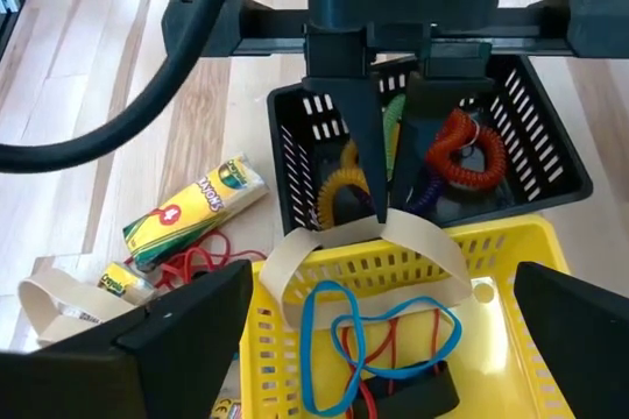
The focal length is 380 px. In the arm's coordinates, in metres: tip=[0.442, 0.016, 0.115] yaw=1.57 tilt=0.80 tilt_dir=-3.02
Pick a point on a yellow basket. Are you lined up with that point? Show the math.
Yellow basket: pixel (506, 385)
Going straight down, the gripper lands at: (394, 330)
Error right in the image ≈ 0.058 m
Error up in the image ≈ -0.030 m
Image right, in the arm's axes = (cos(yaw), sin(yaw)) = (cos(1.57), sin(1.57)) = (0.001, 1.000)
Image up, in the arm's axes = (-sin(yaw), cos(yaw)) = (-1.000, 0.001)
Move = error right × image right + error up × image up = 0.058 × (0.001, 1.000) + (-0.030) × (-1.000, 0.001) = (0.030, 0.058) m
New position = tip + move = (0.442, 0.016) + (0.030, 0.058) = (0.472, 0.074) m
Distance to move = √(0.030² + 0.058²) = 0.065 m
Lined up (within 0.02 m)? 0.065 ≥ 0.02, so no
